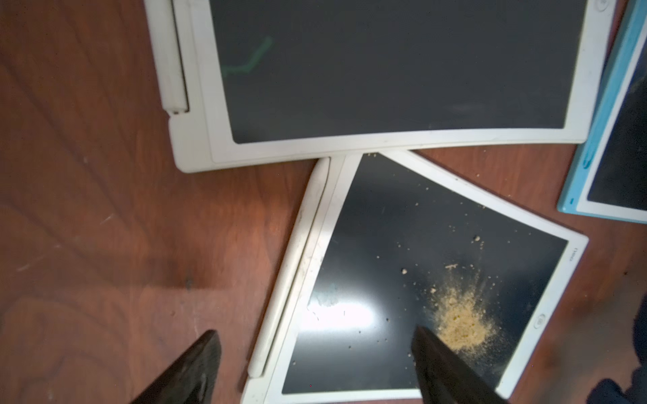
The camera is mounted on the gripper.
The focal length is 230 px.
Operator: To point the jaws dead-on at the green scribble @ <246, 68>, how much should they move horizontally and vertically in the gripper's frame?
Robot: Left 0.030 m, up 0.094 m.
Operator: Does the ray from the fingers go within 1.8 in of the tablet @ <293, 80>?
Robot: No.
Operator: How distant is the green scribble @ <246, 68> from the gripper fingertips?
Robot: 0.108 m.
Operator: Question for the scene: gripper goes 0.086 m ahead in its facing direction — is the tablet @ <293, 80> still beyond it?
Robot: No.
